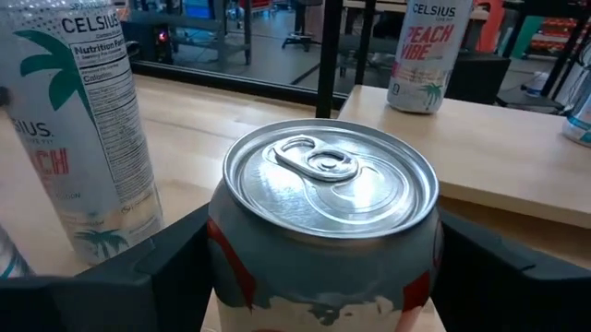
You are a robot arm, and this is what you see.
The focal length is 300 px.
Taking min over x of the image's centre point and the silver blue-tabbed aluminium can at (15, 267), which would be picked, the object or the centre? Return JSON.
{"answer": "the object"}

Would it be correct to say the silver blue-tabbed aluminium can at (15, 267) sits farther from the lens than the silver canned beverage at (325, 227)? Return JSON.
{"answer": "yes"}

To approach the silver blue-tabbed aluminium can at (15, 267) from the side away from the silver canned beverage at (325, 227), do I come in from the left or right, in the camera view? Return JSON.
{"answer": "left"}

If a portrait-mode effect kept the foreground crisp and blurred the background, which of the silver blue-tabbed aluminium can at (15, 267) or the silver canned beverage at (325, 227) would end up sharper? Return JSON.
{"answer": "the silver canned beverage"}

